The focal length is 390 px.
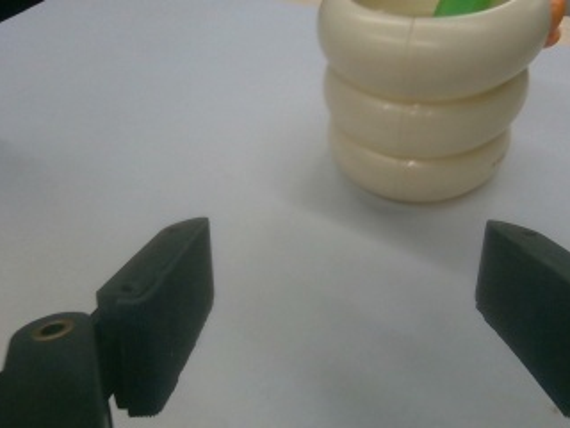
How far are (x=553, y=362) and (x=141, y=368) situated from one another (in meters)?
0.077

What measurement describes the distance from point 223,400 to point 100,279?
100 mm

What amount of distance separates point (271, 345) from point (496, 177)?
158mm

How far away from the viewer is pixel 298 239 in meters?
0.212

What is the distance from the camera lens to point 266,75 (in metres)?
0.322

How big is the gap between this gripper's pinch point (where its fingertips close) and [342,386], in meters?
0.083

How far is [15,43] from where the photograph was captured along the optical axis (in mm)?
434

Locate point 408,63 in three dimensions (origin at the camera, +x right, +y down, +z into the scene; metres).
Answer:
(0.049, -0.059, 0.149)

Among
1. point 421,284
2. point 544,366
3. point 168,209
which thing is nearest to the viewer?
point 544,366

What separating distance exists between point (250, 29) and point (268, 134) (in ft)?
0.538

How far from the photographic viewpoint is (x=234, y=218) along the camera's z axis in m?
0.229

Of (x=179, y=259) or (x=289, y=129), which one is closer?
(x=179, y=259)

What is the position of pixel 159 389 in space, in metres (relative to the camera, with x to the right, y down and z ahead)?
(-0.023, 0.032, 0.072)

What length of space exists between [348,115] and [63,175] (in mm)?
207

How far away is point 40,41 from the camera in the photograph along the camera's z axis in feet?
1.404

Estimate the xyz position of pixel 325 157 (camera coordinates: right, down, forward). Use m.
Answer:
(0.026, -0.036, 0.251)

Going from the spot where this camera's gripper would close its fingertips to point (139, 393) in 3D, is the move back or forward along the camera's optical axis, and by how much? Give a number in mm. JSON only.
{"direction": "back", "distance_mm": 40}

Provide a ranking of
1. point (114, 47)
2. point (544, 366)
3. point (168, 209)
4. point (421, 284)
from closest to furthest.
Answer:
point (544, 366)
point (421, 284)
point (168, 209)
point (114, 47)

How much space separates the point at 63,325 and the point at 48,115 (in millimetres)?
326

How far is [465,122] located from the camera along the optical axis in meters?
0.167

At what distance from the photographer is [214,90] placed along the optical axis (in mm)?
320

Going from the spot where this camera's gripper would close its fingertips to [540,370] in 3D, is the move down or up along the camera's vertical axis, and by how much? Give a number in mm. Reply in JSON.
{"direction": "down", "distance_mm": 25}

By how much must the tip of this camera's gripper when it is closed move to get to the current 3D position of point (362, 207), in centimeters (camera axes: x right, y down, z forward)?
(2.9, -1.0, 10.8)

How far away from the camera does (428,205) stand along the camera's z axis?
21.3cm

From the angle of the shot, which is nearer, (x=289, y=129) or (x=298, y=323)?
(x=298, y=323)

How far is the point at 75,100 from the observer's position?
13.40 inches

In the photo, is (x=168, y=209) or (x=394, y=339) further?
(x=168, y=209)
